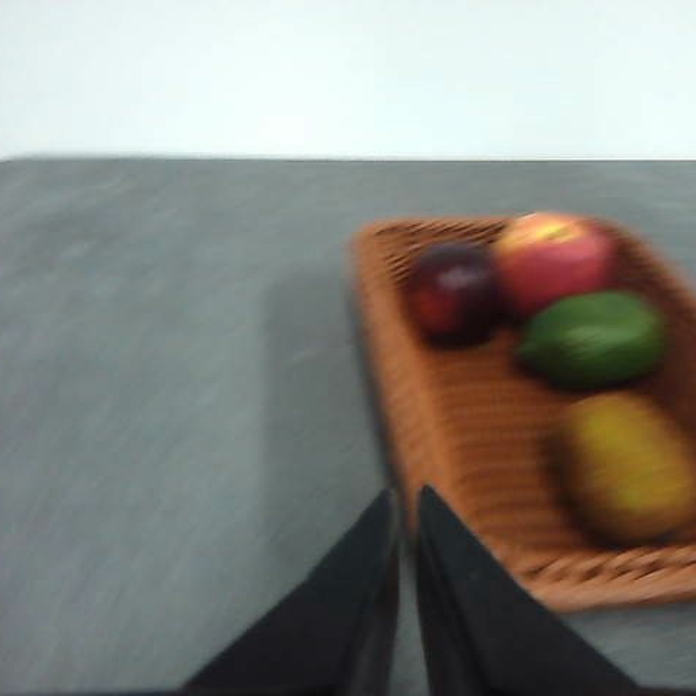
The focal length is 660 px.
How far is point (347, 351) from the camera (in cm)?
42.2
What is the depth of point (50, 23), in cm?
58.9
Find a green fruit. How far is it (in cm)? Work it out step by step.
Location: (592, 340)
Opposite edges: (518, 350), (665, 330)
Span in the image = √((665 − 518)² + (350 − 330)²) = 148 px
Actual span ≈ 8.2 cm
Distance from the camera = focal length × actual span / span in the image = 660 × 8.2 / 148 = 36.6 cm
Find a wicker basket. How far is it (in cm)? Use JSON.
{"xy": [466, 419], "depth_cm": 36.2}
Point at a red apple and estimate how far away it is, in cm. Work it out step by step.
Location: (550, 254)
Opposite edges: (499, 276), (608, 234)
Span in the image = √((608 − 499)² + (276 − 234)²) = 117 px
Actual span ≈ 7.4 cm
Distance from the camera = focal length × actual span / span in the image = 660 × 7.4 / 117 = 41.7 cm
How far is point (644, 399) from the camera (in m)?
0.384
